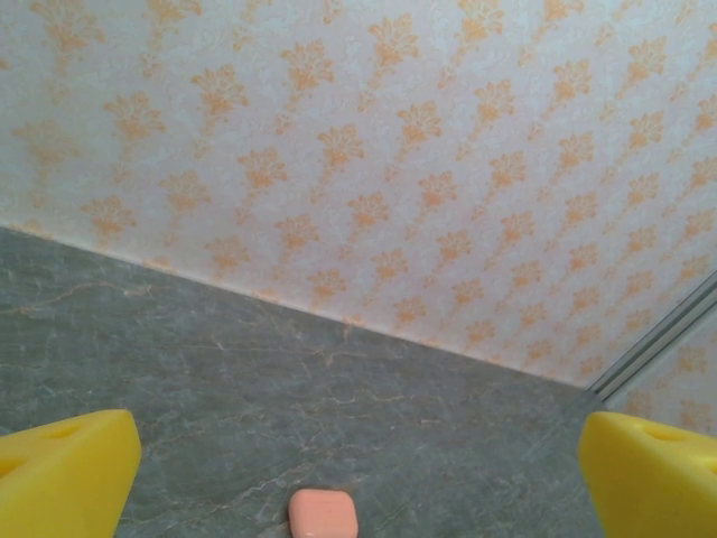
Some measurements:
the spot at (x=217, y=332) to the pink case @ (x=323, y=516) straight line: 230 mm
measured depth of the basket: Not in this picture
